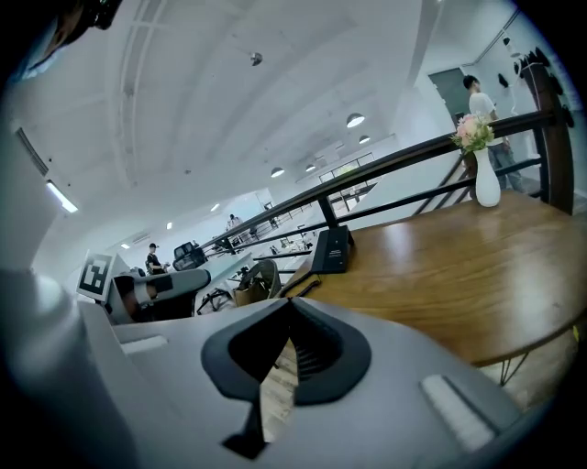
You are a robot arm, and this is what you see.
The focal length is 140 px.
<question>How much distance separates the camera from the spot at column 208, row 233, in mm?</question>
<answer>Roughly 5261mm.</answer>
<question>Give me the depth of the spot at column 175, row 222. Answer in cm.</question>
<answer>Roughly 422.7cm.</answer>
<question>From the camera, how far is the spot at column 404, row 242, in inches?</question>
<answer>Roughly 18.6in.</answer>
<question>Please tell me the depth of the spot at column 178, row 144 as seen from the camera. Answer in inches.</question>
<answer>Roughly 115.4in.</answer>
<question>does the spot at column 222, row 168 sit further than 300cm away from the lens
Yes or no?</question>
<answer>Yes.</answer>
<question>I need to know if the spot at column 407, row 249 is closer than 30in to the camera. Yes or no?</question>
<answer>Yes.</answer>
